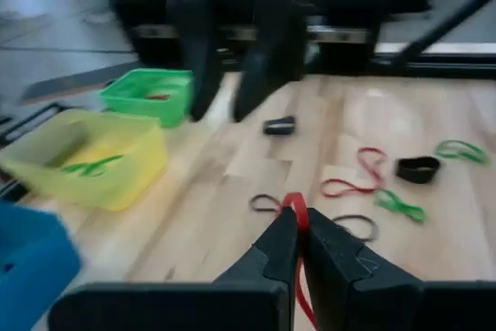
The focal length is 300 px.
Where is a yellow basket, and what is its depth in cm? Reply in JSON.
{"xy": [89, 159], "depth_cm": 46.5}
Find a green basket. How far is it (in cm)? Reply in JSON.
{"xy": [144, 84], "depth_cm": 59.1}
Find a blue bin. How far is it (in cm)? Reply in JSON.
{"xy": [28, 260], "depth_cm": 25.6}
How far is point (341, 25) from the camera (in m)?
0.208
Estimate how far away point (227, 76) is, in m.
0.650
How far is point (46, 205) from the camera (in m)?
0.398
